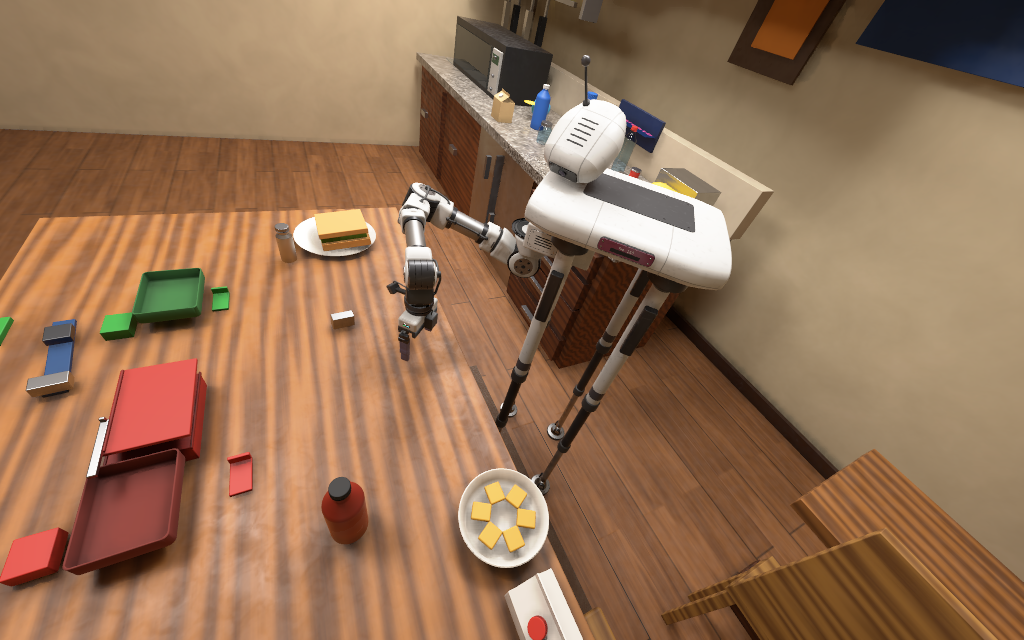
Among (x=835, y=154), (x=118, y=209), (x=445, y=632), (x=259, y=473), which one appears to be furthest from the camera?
(x=118, y=209)

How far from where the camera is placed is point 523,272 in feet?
3.916

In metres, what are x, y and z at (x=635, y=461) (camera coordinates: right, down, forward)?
(0.664, 0.761, 2.002)

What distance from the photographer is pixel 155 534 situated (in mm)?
607

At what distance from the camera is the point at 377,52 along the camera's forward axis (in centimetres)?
361.5

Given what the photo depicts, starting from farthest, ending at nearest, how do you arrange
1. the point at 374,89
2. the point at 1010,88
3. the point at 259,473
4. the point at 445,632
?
the point at 374,89
the point at 1010,88
the point at 259,473
the point at 445,632

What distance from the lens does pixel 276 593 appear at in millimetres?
609

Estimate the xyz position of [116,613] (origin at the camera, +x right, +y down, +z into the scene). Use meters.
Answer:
(-0.591, 0.439, 0.557)

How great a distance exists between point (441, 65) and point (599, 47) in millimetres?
1446

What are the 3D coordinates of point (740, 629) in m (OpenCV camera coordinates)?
(0.948, 1.284, 1.544)

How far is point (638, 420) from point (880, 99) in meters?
1.962

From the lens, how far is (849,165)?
1893 mm

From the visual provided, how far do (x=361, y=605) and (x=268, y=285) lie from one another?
34.20 inches

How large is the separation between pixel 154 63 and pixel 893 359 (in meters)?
5.485

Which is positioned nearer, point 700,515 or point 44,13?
point 700,515

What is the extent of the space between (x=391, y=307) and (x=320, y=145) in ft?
12.051

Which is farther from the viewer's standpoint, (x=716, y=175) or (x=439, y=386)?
(x=716, y=175)

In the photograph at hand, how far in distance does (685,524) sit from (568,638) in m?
1.515

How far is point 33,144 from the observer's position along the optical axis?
9.473ft

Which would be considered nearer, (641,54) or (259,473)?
(259,473)

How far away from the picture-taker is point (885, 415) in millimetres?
1928

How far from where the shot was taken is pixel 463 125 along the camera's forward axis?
305.6cm

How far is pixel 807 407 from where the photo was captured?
224.6 centimetres
